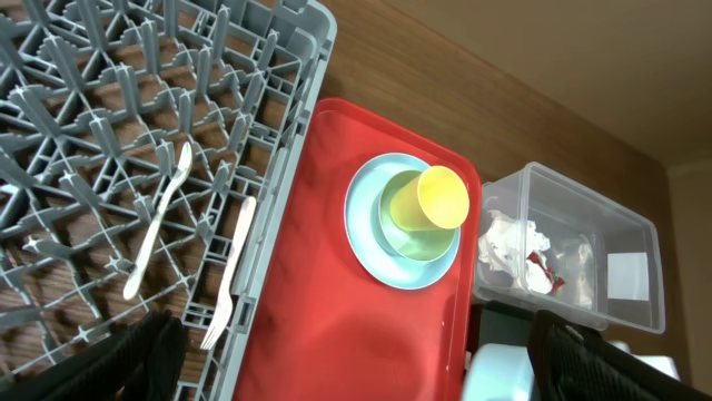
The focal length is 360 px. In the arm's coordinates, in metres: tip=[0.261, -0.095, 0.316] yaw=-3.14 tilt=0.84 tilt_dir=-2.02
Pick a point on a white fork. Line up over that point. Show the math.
White fork: pixel (224, 310)
Going straight down, the gripper lands at: (222, 308)
Error right in the picture ≈ 0.001 m
Error up in the picture ≈ -0.001 m
Picture right, in the arm's axes = (cos(yaw), sin(yaw)) = (cos(-3.14), sin(-3.14)) = (-1.000, -0.002)
Picture up, in the arm's axes = (-sin(yaw), cos(yaw)) = (0.002, -1.000)
Move = error right * picture right + error up * picture up = 0.001 * (-1.000, -0.002) + (-0.001) * (0.002, -1.000) = (-0.001, 0.001) m
Target = tip + move = (0.261, -0.095) + (-0.001, 0.001) = (0.260, -0.094) m
Length of the move = sqrt((-0.001)^2 + 0.001^2) = 0.001 m
Lined up before the move (within 0.02 m)? 0.001 < 0.02, so yes
